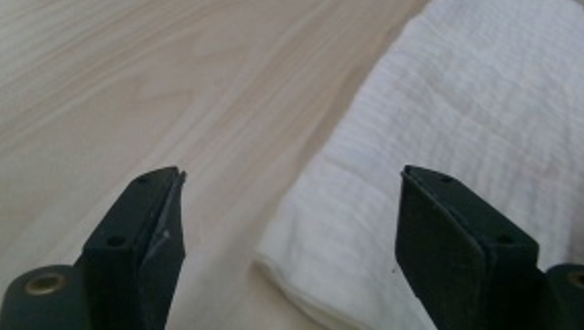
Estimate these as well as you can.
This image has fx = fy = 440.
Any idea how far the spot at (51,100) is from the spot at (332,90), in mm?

124 mm.

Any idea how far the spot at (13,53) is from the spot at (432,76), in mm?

193 mm.

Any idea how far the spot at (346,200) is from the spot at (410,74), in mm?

84 mm.

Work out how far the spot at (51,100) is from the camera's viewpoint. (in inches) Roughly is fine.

7 in.

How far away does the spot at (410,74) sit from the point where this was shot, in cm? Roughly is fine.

22 cm.

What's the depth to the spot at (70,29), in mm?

189 mm.

